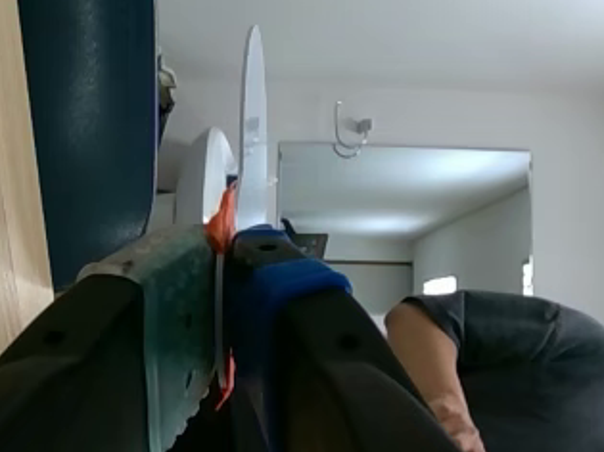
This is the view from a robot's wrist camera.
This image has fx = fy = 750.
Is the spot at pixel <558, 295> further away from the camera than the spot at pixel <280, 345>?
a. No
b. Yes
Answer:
b.
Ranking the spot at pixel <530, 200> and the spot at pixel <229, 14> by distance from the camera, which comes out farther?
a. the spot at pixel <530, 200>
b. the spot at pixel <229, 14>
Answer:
a.
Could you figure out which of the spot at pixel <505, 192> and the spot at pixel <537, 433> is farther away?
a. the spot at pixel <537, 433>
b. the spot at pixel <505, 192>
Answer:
b.
